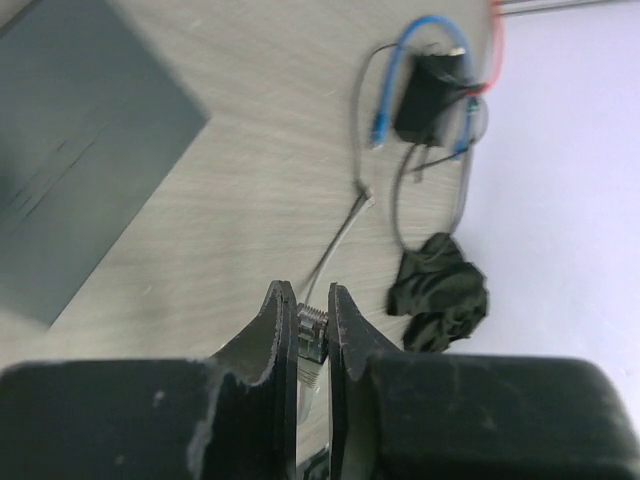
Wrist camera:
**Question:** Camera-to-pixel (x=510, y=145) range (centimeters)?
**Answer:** The depth is 70.3 cm.

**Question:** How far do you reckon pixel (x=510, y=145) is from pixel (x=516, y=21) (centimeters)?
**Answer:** Looks like 22.6 cm.

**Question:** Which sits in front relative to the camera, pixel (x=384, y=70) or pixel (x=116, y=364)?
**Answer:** It looks like pixel (x=116, y=364) is nearer.

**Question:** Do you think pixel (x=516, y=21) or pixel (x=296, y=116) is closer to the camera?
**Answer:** Pixel (x=296, y=116), I think.

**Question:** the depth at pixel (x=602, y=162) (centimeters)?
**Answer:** Approximately 62.2 cm.

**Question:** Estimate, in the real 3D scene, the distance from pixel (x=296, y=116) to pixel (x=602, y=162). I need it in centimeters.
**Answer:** It comes to 54.4 cm.

